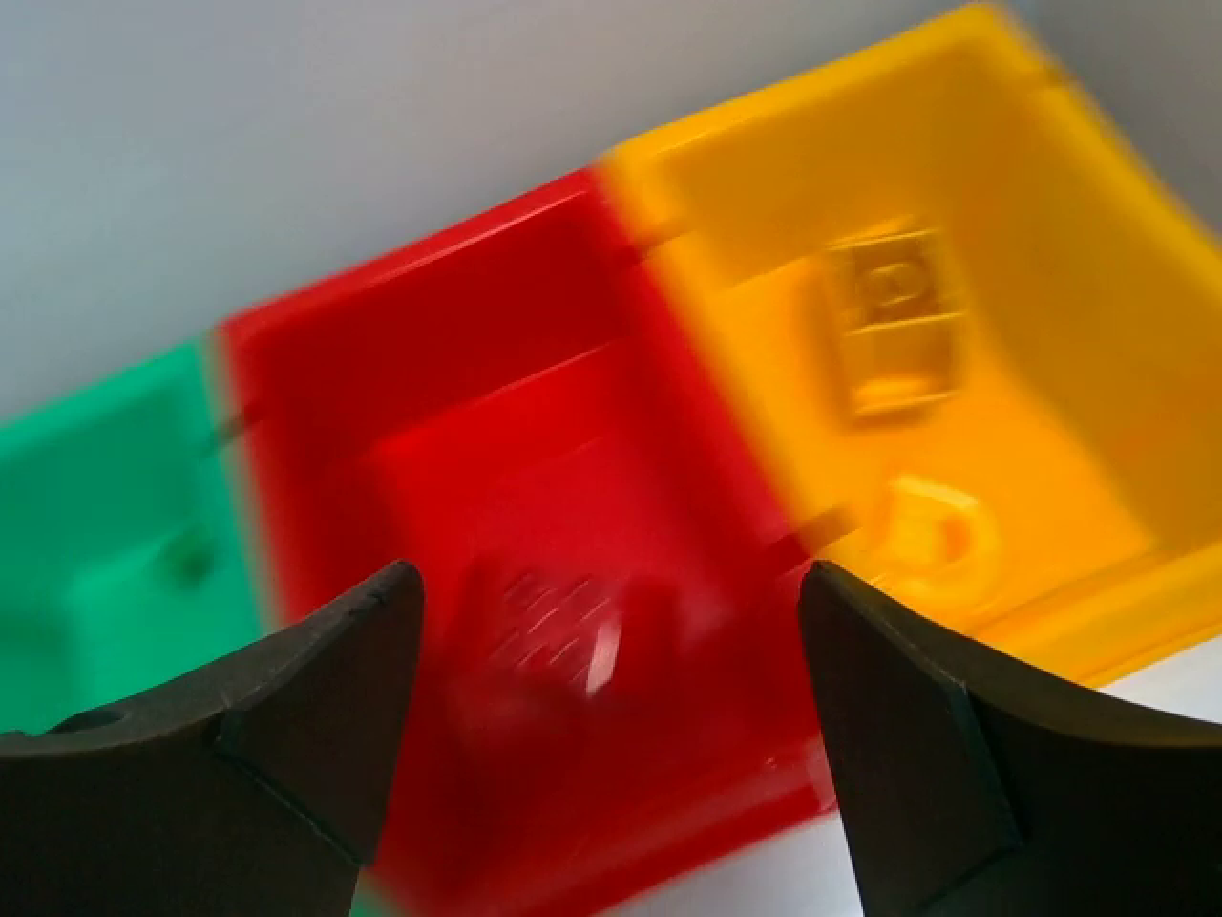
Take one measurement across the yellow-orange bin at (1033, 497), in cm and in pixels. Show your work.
Actual size ≈ 17.9 cm
Edge pixels: (828, 66), (1154, 658)
Size in the image = √((1154 − 828)² + (658 − 66)²) = 676 px
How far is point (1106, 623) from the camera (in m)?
0.18
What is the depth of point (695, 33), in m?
0.30
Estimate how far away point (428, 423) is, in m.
0.27
